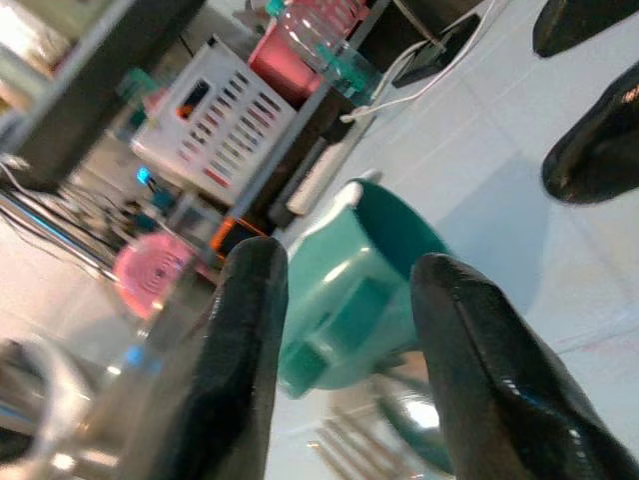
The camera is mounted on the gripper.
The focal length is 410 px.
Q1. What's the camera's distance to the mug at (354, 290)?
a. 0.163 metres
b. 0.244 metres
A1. a

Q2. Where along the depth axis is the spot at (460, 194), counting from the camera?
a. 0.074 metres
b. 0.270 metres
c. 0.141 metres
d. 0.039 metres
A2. b

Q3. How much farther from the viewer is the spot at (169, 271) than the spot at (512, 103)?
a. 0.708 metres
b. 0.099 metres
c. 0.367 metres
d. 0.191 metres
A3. c

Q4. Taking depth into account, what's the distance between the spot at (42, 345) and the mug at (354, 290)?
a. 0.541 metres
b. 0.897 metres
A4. b

